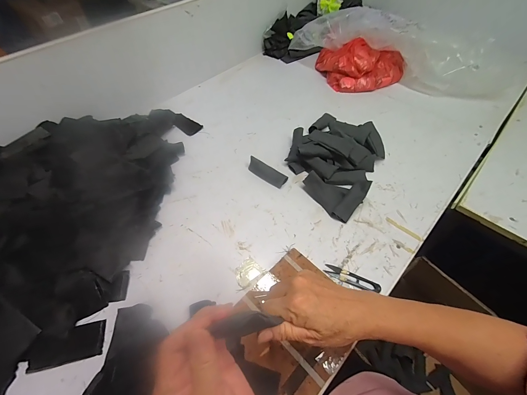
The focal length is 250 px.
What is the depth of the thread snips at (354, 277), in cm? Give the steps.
Edge pixels: (326, 266), (381, 289)
Physical size ≈ 11.2 cm
Apparent size = √((381 − 326)² + (289 − 266)²) = 60 px
Depth = focal length × physical size ÷ apparent size = 250 × 11.2 ÷ 60 = 46.7 cm
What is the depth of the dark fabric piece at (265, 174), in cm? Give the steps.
Edge pixels: (249, 162), (284, 183)
Physical size ≈ 10.1 cm
Apparent size = √((284 − 249)² + (183 − 162)²) = 41 px
Depth = focal length × physical size ÷ apparent size = 250 × 10.1 ÷ 41 = 61.6 cm
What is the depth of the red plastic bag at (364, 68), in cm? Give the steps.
Edge pixels: (325, 76), (400, 53)
Physical size ≈ 27.2 cm
Apparent size = √((400 − 325)² + (76 − 53)²) = 78 px
Depth = focal length × physical size ÷ apparent size = 250 × 27.2 ÷ 78 = 87.2 cm
